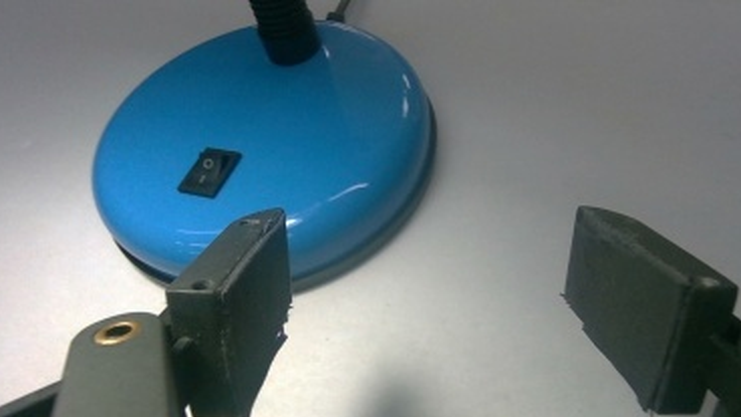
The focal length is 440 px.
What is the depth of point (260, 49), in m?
0.193
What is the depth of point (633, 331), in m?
0.077
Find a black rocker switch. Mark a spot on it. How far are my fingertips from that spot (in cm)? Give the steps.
Where the fingertips would meet: pixel (432, 267), depth ≈ 11.2 cm
Black rocker switch: pixel (216, 164), depth ≈ 15.6 cm
Forward = object depth − fingertip depth = 15.6 − 11.2 = 4.4 cm
Right of the fingertips ≈ -7.4 cm
Down from the fingertips ≈ -3.4 cm
Straight-line distance = √(forward² + right² + down²) = √(4.4² + (-7.4)² + (-3.4)²) = 9.3 cm
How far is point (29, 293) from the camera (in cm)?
16.4
